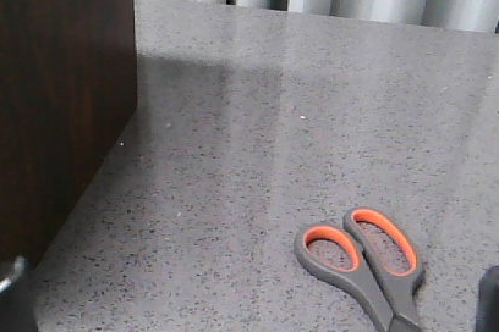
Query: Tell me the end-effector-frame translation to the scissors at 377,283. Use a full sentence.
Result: The gripper should go 0.070 m right, 0.135 m down and 0.207 m forward.
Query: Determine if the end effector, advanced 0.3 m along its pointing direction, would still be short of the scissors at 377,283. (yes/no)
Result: No
